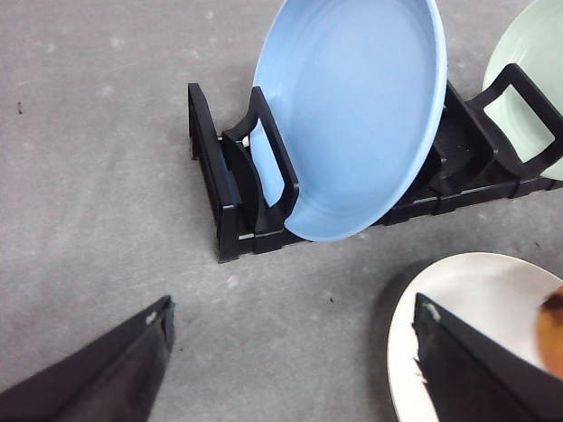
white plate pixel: (x=473, y=291)
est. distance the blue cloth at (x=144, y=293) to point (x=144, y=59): No blue cloth visible.
